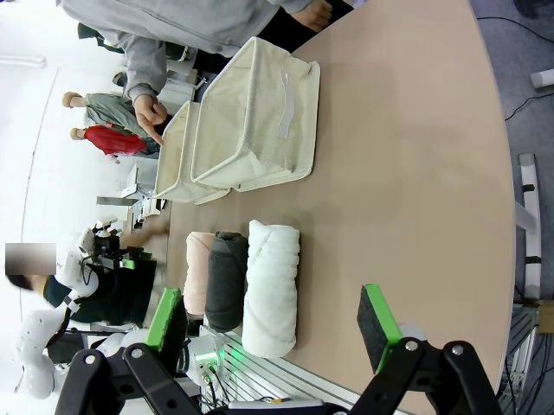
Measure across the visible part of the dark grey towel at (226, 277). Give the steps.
Real span ≈ 21.0 cm
Opposite edges: (222, 331), (230, 232)
Span in pixels = √((230 - 222)² + (331 - 232)²) = 99 px
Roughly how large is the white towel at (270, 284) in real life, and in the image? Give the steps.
Real span ≈ 20.6 cm
Opposite edges: (268, 357), (273, 226)
Span in pixels = √((273 - 268)² + (357 - 226)²) = 131 px
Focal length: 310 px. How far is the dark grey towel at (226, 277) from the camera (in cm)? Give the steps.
Distance from the camera = focal length × real span / span in pixels = 310 × 21.0 / 99 = 65.8 cm
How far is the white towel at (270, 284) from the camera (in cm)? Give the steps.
Distance from the camera = focal length × real span / span in pixels = 310 × 20.6 / 131 = 48.7 cm
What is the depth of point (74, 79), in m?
4.18
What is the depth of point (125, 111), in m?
2.42
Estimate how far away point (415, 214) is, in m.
0.34
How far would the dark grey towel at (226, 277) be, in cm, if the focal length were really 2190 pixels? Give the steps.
Distance from the camera = focal length × real span / span in pixels = 2190 × 21.0 / 99 = 464.5 cm
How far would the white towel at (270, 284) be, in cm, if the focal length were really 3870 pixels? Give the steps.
Distance from the camera = focal length × real span / span in pixels = 3870 × 20.6 / 131 = 608.6 cm
